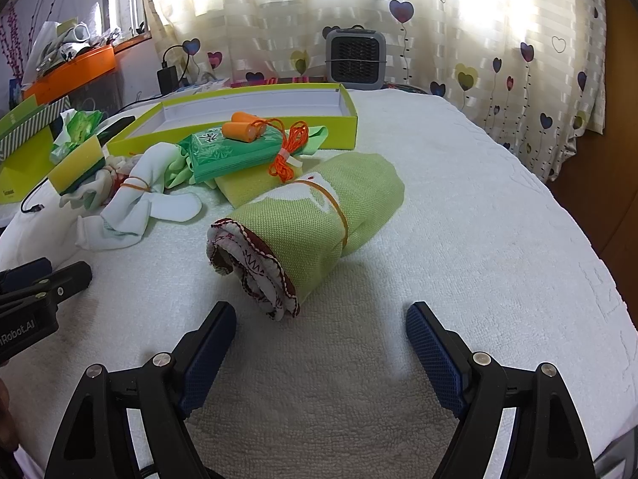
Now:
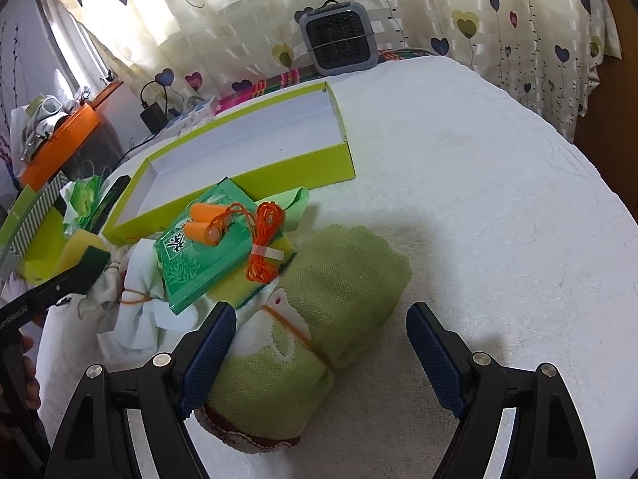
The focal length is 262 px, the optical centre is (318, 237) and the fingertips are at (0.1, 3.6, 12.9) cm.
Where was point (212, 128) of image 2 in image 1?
[230, 94]
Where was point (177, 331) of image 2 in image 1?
[171, 220]
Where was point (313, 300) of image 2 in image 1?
[342, 181]
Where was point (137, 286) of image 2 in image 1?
[144, 176]
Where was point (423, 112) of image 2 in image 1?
[414, 125]
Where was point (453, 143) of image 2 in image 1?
[436, 148]
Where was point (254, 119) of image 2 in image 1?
[271, 96]
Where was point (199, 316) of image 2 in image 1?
[202, 209]
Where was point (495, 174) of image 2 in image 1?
[466, 171]
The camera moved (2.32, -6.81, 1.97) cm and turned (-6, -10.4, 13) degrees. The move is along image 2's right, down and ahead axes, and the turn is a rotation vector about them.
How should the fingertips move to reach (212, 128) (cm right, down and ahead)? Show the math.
Same point in image 1: (230, 94)
Lens distortion: too large to triangulate
Depth by eye ≈ 28.5 cm
Right of the camera ≈ -13.2 cm
Down from the camera ≈ -13.5 cm
Offset = (right, down, depth) − fingertips = (-13.2, -13.5, 28.5) − (0.1, 3.6, 12.9) = (-13.3, -17.1, 15.6) cm
Would the fingertips close on that exact spot? no
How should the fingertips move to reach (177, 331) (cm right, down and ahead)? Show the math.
Same point in image 1: (171, 220)
Lens distortion: too large to triangulate
Depth by eye ≈ 14.2 cm
Right of the camera ≈ -9.0 cm
Down from the camera ≈ 6.0 cm
Offset = (right, down, depth) − fingertips = (-9.0, 6.0, 14.2) − (0.1, 3.6, 12.9) = (-9.1, 2.4, 1.3) cm
Would the fingertips close on that exact spot? no
